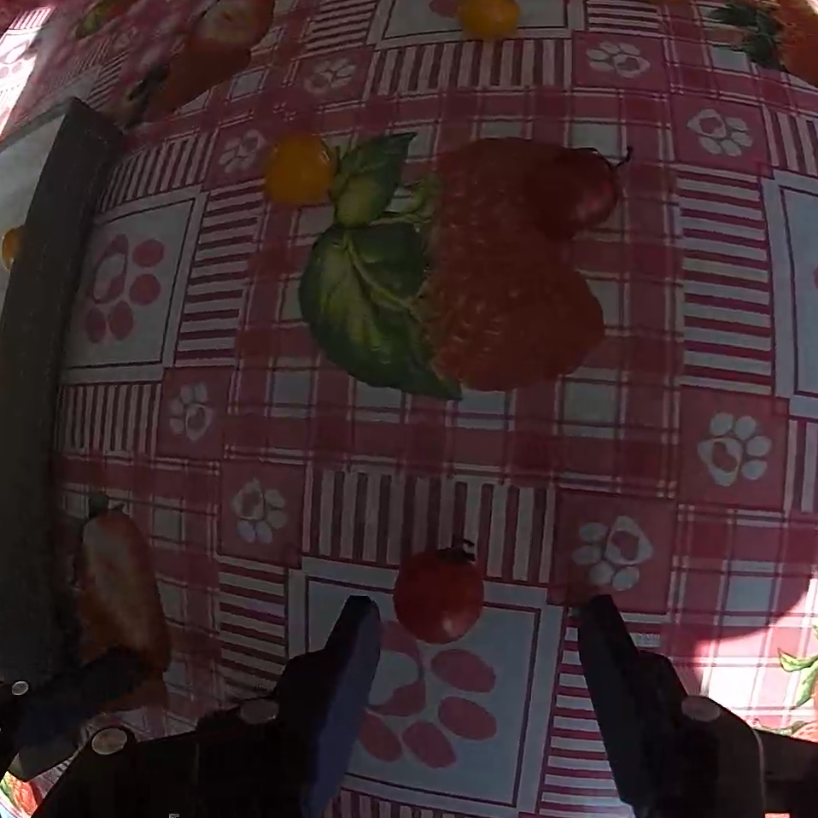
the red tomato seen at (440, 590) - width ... 0.021 m
